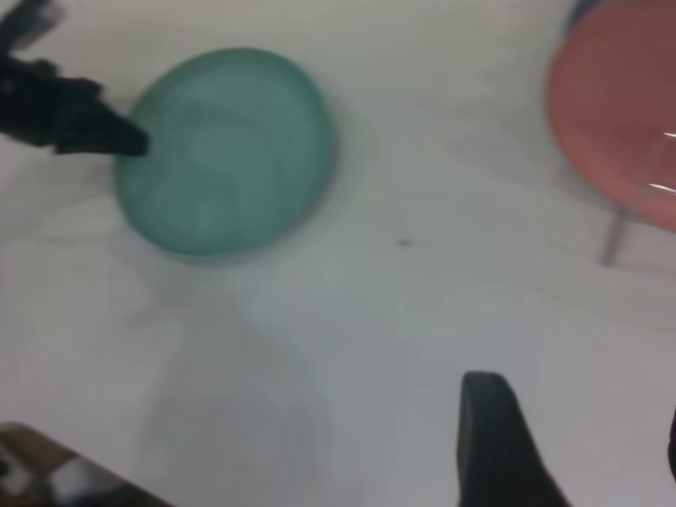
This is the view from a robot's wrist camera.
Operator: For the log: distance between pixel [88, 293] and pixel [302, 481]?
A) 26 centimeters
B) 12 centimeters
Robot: A) 26 centimeters
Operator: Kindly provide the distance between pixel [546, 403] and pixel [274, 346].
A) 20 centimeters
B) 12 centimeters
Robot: A) 20 centimeters
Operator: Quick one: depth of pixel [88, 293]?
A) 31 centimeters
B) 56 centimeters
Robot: B) 56 centimeters
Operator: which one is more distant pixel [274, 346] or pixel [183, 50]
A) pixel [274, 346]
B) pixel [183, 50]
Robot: B) pixel [183, 50]
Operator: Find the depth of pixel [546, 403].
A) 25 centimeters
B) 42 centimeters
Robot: B) 42 centimeters
